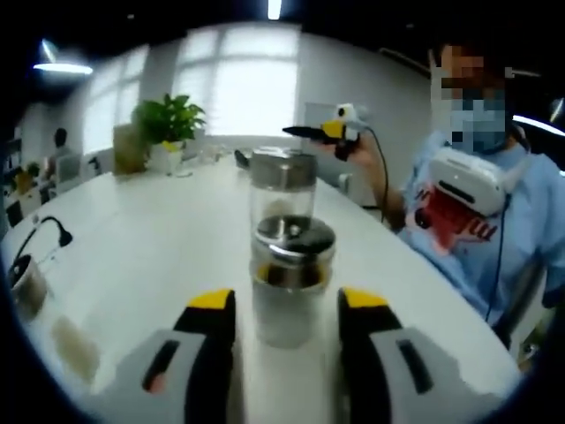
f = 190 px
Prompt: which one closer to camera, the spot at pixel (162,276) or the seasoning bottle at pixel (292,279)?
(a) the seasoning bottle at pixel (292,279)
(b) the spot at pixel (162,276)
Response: (a) the seasoning bottle at pixel (292,279)

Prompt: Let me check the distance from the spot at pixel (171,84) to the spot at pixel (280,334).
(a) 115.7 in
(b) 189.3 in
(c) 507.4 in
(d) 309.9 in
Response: (a) 115.7 in

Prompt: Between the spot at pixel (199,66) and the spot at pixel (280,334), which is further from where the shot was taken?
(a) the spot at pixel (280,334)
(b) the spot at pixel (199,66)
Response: (b) the spot at pixel (199,66)

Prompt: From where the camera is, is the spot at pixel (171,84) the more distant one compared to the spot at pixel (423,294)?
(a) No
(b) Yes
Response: (b) Yes

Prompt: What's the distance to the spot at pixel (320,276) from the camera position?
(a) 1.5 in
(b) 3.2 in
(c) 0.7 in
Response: (b) 3.2 in

